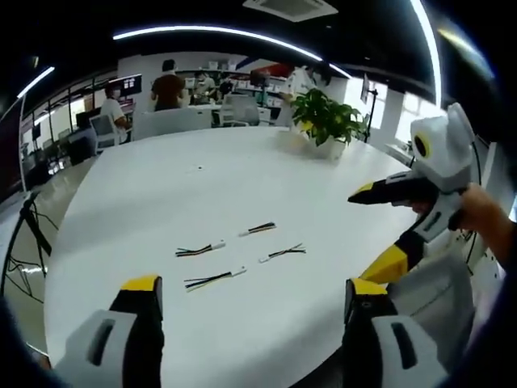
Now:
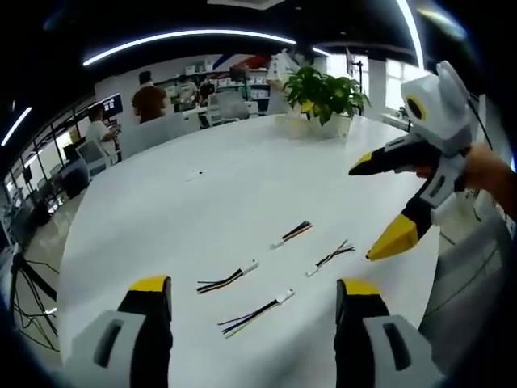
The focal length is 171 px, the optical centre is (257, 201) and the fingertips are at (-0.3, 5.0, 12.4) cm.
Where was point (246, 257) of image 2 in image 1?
[217, 237]
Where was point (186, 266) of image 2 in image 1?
[170, 236]
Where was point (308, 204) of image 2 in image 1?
[282, 209]
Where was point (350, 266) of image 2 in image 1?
[298, 263]
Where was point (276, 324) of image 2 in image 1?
[226, 290]
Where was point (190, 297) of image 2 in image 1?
[168, 258]
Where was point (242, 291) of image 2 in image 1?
[208, 261]
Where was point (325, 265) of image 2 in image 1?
[276, 257]
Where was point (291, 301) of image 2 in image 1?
[241, 276]
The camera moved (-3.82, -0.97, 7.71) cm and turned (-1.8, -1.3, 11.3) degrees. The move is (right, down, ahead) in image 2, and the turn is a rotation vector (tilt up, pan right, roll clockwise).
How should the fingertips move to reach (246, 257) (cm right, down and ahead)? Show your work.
In image 1: (217, 237)
Lens distortion: small
Without the rotation = (217, 237) rotated by (1.8, 1.3, -11.3) degrees = (228, 238)
Disparity in y = 238 - 257 = -19 px
Pixels from centre = 238 - 201 = 37 px
Depth = (focal length * move down - pixels from centre * move ahead) / disparity = (171 * (-0.97) - 37 * 7.71) / (-19) = (-165.87 - 285.27) / (-19) = -451.14 / (-19) = 23.7 cm
Right of the camera: about -1.5 cm
Down from the camera: about 8.2 cm
Offset = (right, down, depth) - fingertips = (-1.5, 8.2, 23.7) - (-0.3, 5.0, 12.4) = (-1.2, 3.2, 11.3) cm
Between the fingers? no
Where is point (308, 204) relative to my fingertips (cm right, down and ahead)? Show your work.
In image 1: (282, 209)
Lens distortion: too large to triangulate
Depth by eye: about 33.4 cm
Right of the camera: about 10.5 cm
Down from the camera: about 0.6 cm
Offset = (right, down, depth) - fingertips = (10.5, 0.6, 33.4) - (-0.3, 5.0, 12.4) = (10.8, -4.4, 21.0) cm
Between the fingers? no
